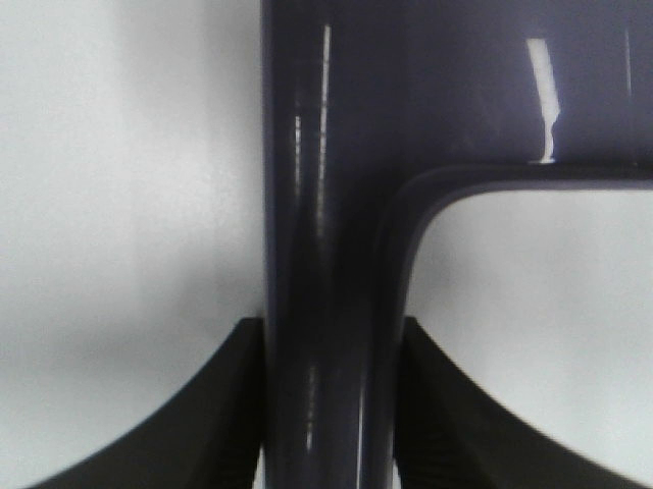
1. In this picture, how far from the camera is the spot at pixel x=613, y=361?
133 mm, roughly.
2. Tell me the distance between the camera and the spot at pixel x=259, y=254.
It's 119 mm away.
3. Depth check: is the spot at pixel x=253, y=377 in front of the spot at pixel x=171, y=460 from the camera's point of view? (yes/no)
no
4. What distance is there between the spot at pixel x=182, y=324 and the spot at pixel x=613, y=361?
They're about 111 mm apart.
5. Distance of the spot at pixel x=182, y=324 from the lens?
Around 121 mm.
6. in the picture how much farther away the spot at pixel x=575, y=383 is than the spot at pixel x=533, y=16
The spot at pixel x=575, y=383 is 23 mm farther back.
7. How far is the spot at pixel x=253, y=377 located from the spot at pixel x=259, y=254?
29 mm
